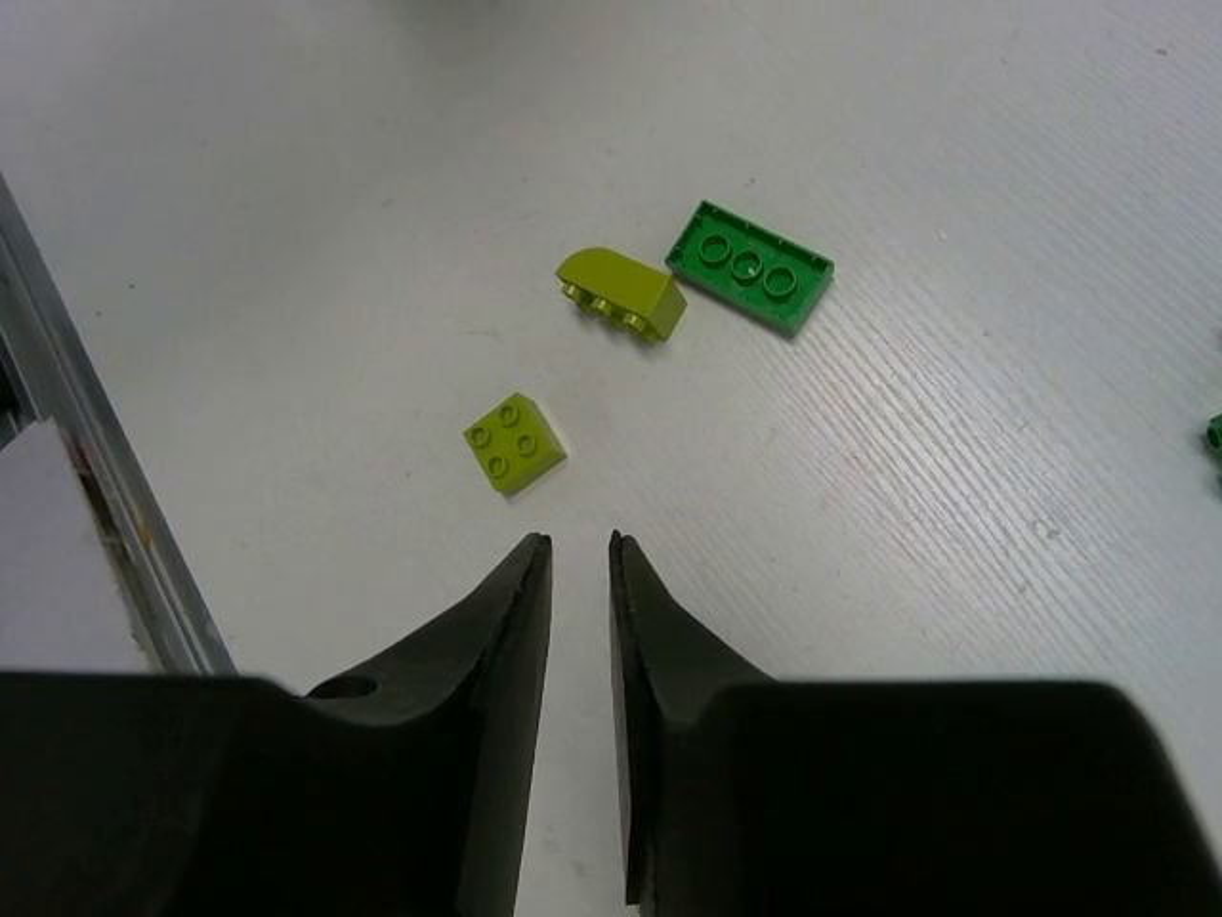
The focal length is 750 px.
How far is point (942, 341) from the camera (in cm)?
29.3
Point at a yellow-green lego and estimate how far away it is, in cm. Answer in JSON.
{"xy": [638, 297], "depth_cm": 30.2}
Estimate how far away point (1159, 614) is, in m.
0.257
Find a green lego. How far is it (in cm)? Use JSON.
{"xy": [766, 276], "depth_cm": 30.8}
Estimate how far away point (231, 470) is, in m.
0.395
